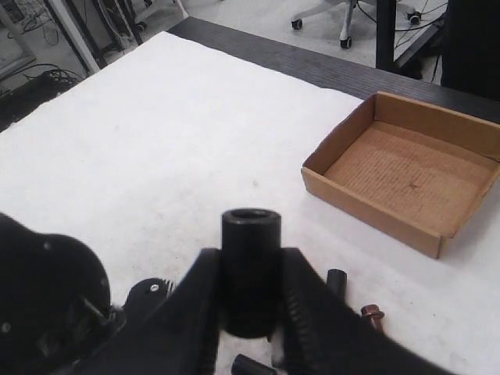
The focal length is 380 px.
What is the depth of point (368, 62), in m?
1.774
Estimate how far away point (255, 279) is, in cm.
10.4
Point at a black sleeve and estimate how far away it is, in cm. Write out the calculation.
Location: (250, 235)
Opposite edges: (250, 208), (250, 337)
Span in the image = 337 − 208 = 129 px
Physical span ≈ 3.6 cm
Depth = focal length × physical span / span in the image = 380 × 3.6 / 129 = 10.6 cm
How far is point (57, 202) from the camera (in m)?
0.522
